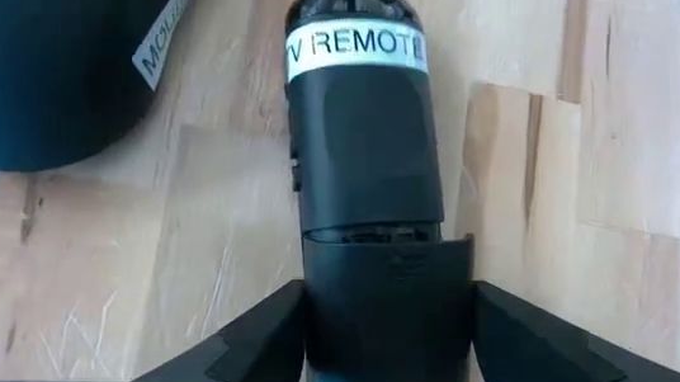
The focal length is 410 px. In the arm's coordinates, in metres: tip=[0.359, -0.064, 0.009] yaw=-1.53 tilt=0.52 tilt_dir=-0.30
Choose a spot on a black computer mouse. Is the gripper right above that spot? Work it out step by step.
Black computer mouse: pixel (53, 57)
Going straight down, the gripper lands at: (385, 297)
Offset right in the picture ~ -0.078 m
Offset up in the picture ~ 0.053 m
Picture right, in the arm's axes = (cos(yaw), sin(yaw)) = (cos(-1.53), sin(-1.53)) = (0.041, -0.999)
Picture up, in the arm's axes = (-sin(yaw), cos(yaw)) = (0.999, 0.041)
Move = offset right * picture right + offset up * picture up = -0.078 * (0.041, -0.999) + 0.053 * (0.999, 0.041) = (0.050, 0.080) m
Goal = tip + move = (0.359, -0.064) + (0.050, 0.080) = (0.409, 0.016) m
Distance to move = sqrt(0.050**2 + 0.080**2) = 0.094 m
Lined up (within 0.02 m)? 0.094 >= 0.02, so no
